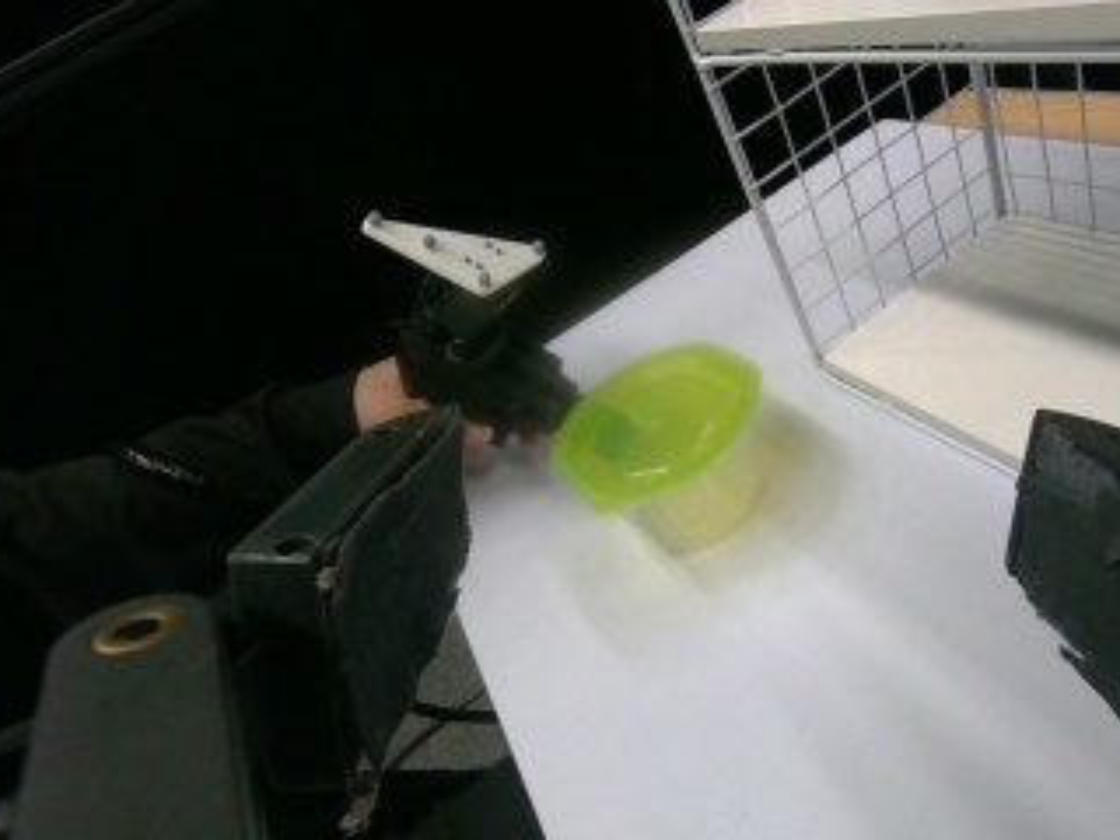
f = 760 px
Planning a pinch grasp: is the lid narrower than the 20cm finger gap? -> Yes
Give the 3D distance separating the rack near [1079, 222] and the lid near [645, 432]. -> 28cm
